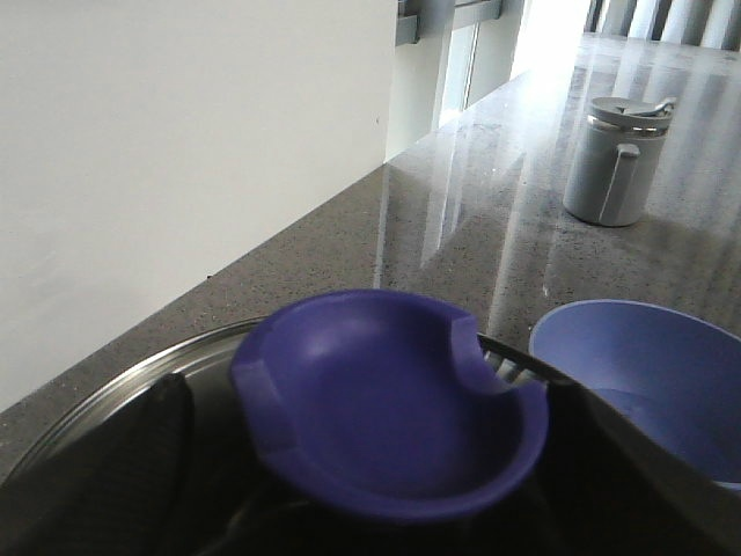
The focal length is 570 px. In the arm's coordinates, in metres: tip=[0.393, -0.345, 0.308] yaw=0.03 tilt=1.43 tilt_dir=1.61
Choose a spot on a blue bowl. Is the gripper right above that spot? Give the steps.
Blue bowl: pixel (376, 408)
Going straight down, the gripper lands at: (369, 417)
Error right in the picture ≈ 0.001 m
Error up in the picture ≈ -0.001 m
Picture right, in the arm's axes = (cos(yaw), sin(yaw)) = (cos(0.03), sin(0.03)) = (1.000, 0.030)
Picture up, in the arm's axes = (-sin(yaw), cos(yaw)) = (-0.030, 1.000)
Move = error right × picture right + error up × picture up = 0.001 × (1.000, 0.030) + (-0.001) × (-0.030, 1.000) = (0.001, -0.001) m
Target = tip + move = (0.393, -0.345) + (0.001, -0.001) = (0.394, -0.346) m
Length of the move = √(0.001² + (-0.001)²) = 0.001 m
Lined up (within 0.02 m)? 0.001 < 0.02, so yes
